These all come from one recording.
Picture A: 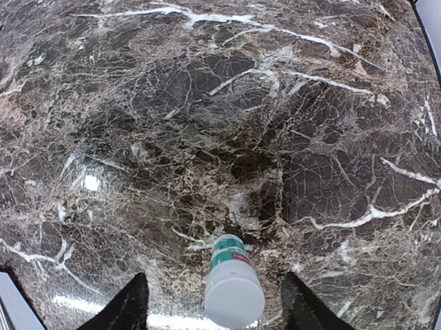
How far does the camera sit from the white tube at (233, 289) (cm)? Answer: The depth is 7.9 cm.
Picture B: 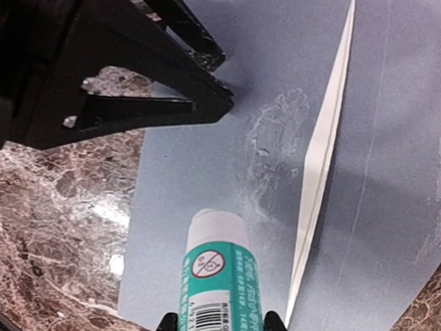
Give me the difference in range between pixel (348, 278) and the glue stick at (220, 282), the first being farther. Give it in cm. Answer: 6.2 cm behind.
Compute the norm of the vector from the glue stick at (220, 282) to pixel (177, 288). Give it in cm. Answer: Close to 9.8 cm.
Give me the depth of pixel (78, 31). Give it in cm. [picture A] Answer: It's roughly 18.9 cm from the lens.
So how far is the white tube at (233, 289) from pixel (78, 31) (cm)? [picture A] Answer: I'd say 26.0 cm.
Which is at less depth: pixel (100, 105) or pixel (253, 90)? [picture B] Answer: Pixel (100, 105), it seems.
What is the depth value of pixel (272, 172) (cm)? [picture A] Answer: Around 17.0 cm.
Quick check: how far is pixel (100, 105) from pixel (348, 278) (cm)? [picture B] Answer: It's about 13.0 cm.
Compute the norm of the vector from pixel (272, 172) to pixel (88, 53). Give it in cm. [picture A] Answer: Around 19.7 cm, point to point.
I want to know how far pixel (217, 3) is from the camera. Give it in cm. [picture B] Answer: 16.1 cm from the camera.
